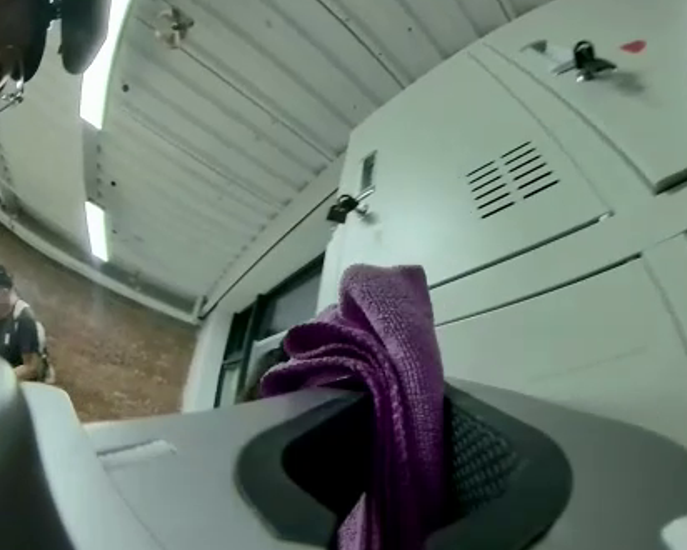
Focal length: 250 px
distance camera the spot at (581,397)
84 millimetres
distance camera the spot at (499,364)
126 millimetres
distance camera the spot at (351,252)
302 millimetres
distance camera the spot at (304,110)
1538 millimetres
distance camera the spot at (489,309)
144 millimetres
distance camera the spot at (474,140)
213 millimetres
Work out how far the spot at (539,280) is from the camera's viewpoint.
122 millimetres
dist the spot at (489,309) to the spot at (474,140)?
181 millimetres
